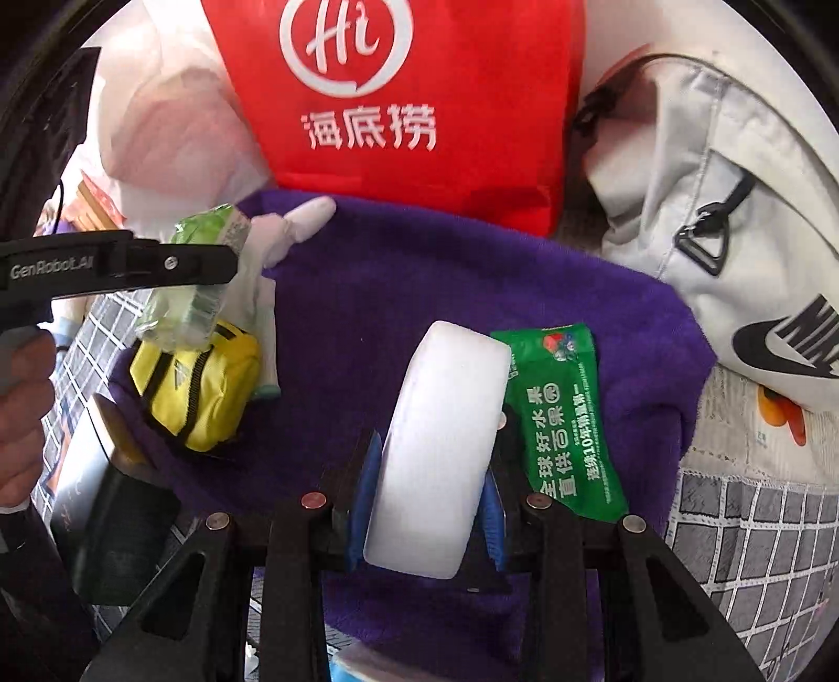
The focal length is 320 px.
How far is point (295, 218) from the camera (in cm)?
19.2
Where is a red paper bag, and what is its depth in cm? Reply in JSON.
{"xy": [444, 105], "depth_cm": 12.6}
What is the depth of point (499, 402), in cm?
10.4
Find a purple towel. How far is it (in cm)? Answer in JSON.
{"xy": [359, 292], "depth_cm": 20.0}
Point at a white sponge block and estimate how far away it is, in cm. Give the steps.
Pixel: (441, 436)
Opposite edges: (387, 438), (488, 463)
Size in the image = √((488 − 387)² + (463 − 438)²) = 104 px
Real size ≈ 3.3 cm
Depth = focal length × real size ÷ size in the image = 320 × 3.3 ÷ 104 = 10.2 cm
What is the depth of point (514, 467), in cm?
9.3
